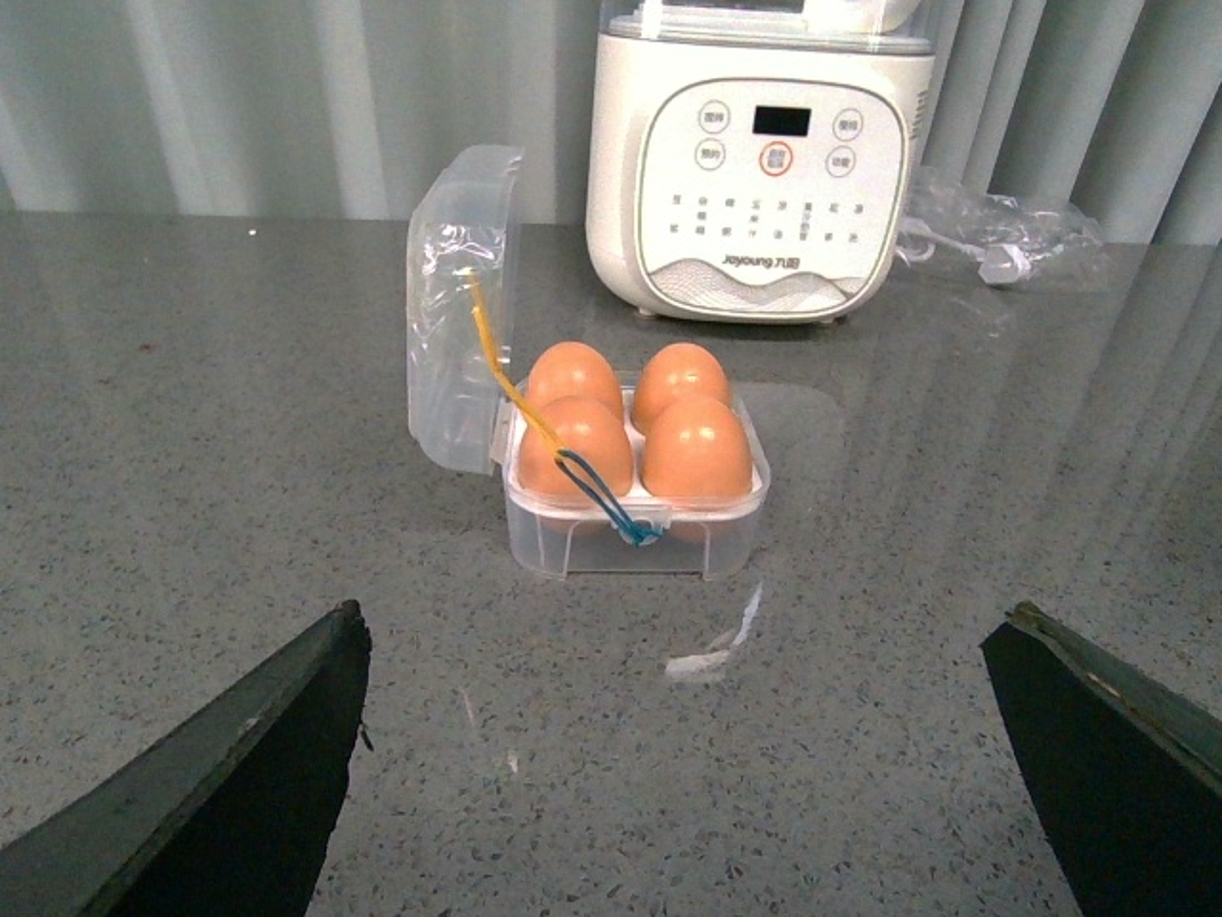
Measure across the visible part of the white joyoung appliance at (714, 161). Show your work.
True span ≈ 18.8 cm
Edges: (592, 161), (911, 161)
Apparent span = 911 - 592 = 319 px
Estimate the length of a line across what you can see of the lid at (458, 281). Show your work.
True span ≈ 10.9 cm
Edges: (447, 466), (467, 150)
Apparent span = √((467 - 447)² + (466 - 150)²) = 317 px
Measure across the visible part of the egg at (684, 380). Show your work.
True span ≈ 3.8 cm
Edges: (634, 399), (720, 367)
Apparent span = √((720 - 634)² + (399 - 367)²) = 92 px
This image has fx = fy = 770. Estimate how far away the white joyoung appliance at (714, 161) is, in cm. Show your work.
Distance = focal length · true span / apparent span = 770 · 18.8 / 319 = 45.4 cm
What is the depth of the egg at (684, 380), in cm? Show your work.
Distance = focal length · true span / apparent span = 770 · 3.8 / 92 = 31.8 cm
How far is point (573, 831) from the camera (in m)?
0.204
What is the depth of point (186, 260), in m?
0.588
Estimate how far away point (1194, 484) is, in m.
0.372
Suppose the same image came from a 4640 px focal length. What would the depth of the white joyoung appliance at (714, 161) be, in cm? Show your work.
Distance = focal length · true span / apparent span = 4640 · 18.8 / 319 = 273.5 cm
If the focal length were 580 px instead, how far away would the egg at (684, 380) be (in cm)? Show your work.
Distance = focal length · true span / apparent span = 580 · 3.8 / 92 = 24.0 cm
